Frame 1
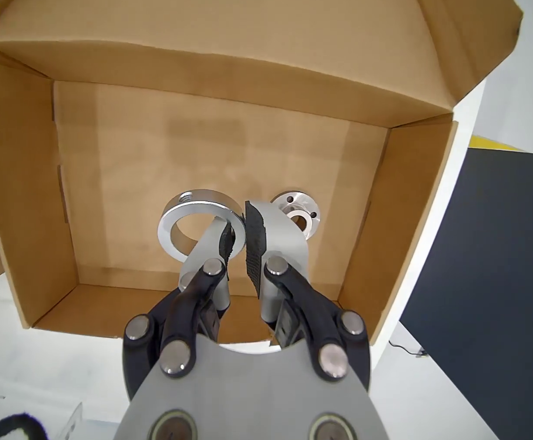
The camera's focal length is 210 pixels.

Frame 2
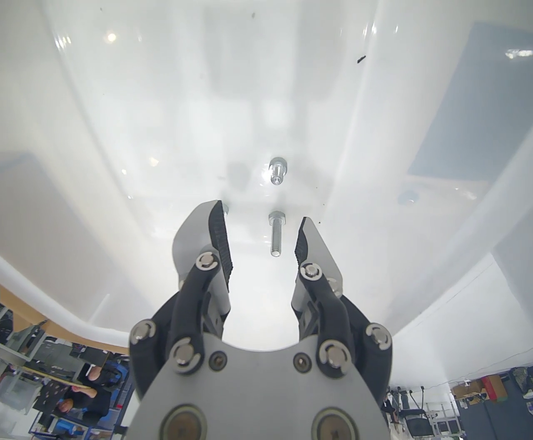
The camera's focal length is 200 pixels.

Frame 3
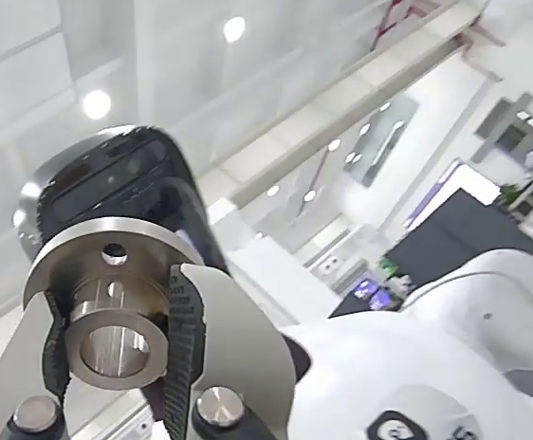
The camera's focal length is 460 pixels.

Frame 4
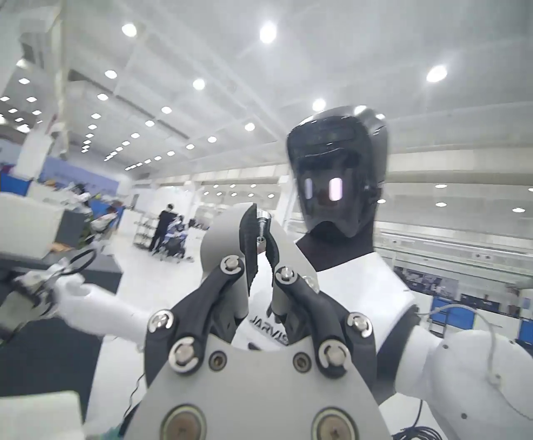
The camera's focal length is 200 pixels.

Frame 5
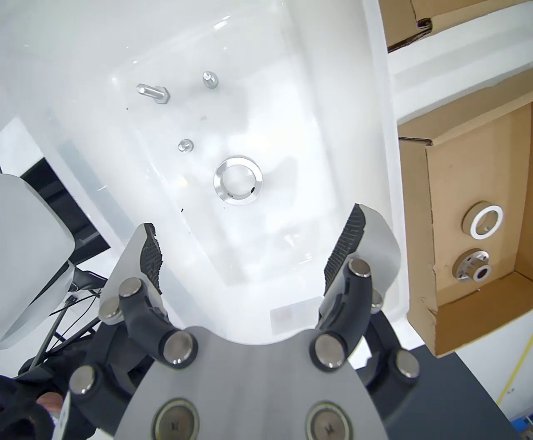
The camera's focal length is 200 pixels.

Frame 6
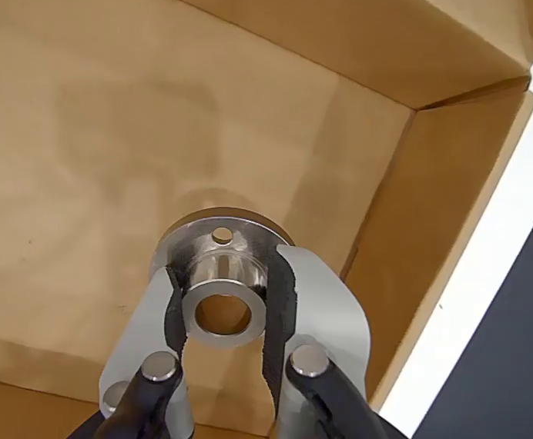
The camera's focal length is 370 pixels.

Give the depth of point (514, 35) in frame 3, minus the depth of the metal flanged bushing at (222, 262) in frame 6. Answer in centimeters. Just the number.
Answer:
604.8
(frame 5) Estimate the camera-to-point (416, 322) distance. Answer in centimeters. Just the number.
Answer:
28.9
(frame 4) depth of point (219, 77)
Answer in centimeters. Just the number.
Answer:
382.8
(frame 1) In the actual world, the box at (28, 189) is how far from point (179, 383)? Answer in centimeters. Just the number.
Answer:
20.3
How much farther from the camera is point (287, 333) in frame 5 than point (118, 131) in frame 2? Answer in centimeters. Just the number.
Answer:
6.5
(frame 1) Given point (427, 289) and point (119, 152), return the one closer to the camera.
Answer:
point (119, 152)
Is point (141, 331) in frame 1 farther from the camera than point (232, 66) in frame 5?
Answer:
Nope.
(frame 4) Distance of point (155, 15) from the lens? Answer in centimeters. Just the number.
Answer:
293.9
